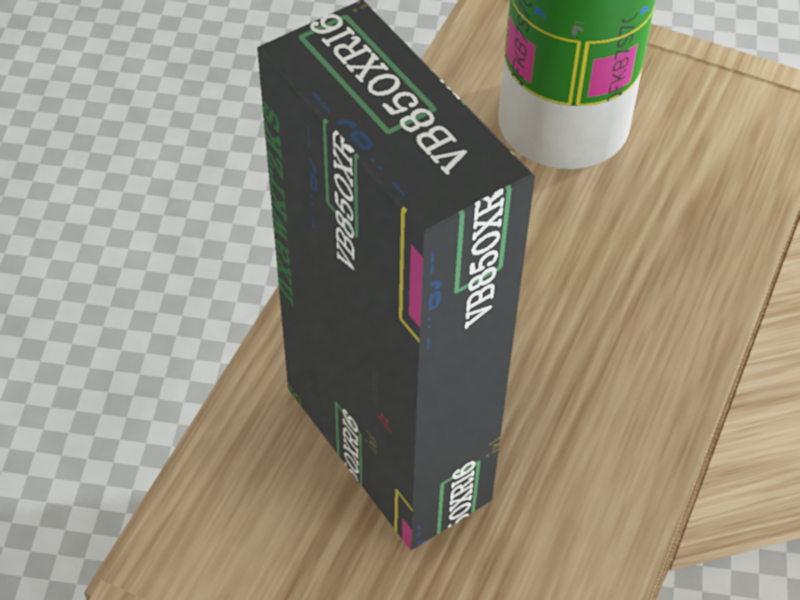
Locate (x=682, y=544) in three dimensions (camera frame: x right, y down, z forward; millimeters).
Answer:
(204, 177, 1049)

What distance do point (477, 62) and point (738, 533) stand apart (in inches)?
20.26

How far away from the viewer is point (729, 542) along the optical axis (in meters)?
1.070

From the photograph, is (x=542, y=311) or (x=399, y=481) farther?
(x=542, y=311)

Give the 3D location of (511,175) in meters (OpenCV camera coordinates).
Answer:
(0.030, -0.034, 0.397)

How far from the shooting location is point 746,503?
1.022 m

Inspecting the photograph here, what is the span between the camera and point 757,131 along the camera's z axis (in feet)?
2.173

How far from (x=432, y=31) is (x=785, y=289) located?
69.9 cm

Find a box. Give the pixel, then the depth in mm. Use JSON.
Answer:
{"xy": [393, 264], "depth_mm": 414}

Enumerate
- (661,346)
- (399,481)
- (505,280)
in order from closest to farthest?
(505,280) → (399,481) → (661,346)

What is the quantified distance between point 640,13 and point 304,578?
10.20 inches

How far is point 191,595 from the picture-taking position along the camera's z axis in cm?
52.4

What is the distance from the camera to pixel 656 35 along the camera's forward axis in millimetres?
698

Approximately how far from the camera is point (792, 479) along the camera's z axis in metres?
1.011

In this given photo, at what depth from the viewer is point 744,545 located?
1.082m

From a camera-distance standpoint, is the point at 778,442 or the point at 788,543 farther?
the point at 788,543

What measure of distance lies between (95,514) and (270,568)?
2.003 ft

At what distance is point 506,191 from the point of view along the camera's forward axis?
395 millimetres
